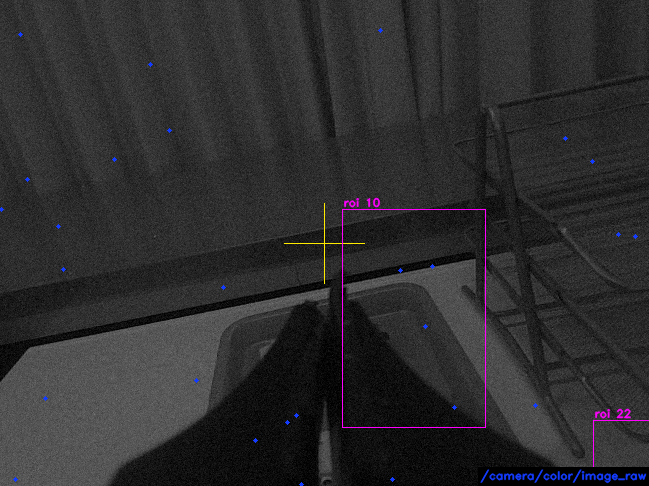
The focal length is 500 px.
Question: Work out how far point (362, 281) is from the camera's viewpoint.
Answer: 73.5 centimeters.

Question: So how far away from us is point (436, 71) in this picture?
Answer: 115.1 centimeters.

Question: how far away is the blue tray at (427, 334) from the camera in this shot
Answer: 56.7 centimeters.

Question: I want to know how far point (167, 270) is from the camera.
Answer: 70.8 centimeters.

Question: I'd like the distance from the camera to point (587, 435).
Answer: 42.1 centimeters.

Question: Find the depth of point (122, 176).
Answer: 126.2 centimeters.

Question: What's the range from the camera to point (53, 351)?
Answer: 71.3 centimeters.

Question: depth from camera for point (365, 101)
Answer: 117.3 centimeters.

